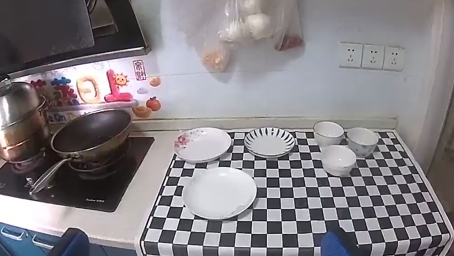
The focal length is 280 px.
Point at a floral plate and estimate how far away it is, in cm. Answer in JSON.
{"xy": [203, 144], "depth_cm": 106.4}
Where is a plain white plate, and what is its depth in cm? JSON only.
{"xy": [220, 193], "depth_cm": 84.5}
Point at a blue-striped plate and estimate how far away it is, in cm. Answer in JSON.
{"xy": [269, 142], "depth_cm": 102.3}
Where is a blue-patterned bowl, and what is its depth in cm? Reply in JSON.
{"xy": [362, 141], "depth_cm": 90.7}
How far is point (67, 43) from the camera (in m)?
0.80
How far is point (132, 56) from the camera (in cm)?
105.2
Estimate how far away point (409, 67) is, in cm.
85.7
